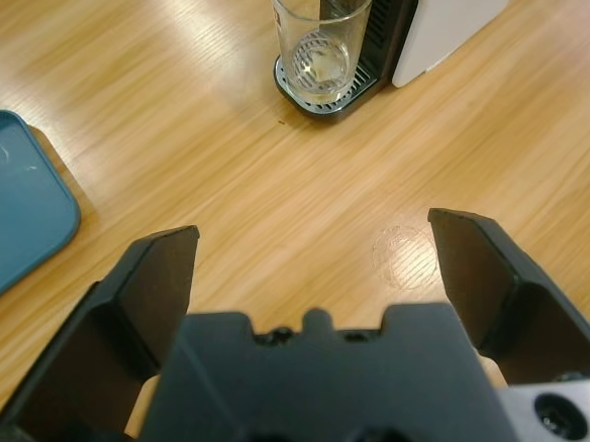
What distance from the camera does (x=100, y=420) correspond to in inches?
2.66

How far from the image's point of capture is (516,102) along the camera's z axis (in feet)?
1.020

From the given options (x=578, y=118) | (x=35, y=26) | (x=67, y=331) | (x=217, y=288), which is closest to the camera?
(x=67, y=331)

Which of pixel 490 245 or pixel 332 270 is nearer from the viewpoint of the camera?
pixel 490 245

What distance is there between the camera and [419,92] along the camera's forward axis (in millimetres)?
318

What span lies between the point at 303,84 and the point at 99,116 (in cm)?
21.1

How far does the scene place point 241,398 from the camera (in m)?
0.043

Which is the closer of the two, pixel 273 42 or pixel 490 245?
pixel 490 245

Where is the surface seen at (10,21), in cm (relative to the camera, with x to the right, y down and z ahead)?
(-33.0, -23.2, 36.5)

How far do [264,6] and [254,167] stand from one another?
0.193m

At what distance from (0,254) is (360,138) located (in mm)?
354

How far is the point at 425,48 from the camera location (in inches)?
11.06

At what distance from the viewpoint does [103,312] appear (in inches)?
2.86

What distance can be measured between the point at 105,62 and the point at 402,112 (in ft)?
1.038

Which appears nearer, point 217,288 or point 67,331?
point 67,331

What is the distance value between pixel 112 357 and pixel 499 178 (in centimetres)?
33.3

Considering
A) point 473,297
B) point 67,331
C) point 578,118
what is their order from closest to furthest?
point 67,331
point 473,297
point 578,118

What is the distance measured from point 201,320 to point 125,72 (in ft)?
1.197

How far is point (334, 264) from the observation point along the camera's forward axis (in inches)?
10.58

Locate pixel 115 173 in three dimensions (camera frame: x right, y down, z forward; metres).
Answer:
(-0.172, -0.045, 0.303)

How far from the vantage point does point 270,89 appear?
325 millimetres

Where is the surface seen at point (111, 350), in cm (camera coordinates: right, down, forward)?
(-4.6, 3.3, 7.5)

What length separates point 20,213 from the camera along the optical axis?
29.1cm
